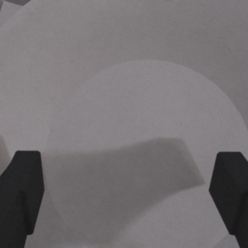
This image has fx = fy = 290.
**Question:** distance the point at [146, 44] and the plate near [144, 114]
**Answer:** 0.030 m.

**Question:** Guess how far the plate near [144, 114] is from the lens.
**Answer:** 0.127 m.

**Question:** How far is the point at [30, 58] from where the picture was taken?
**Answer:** 0.121 m.

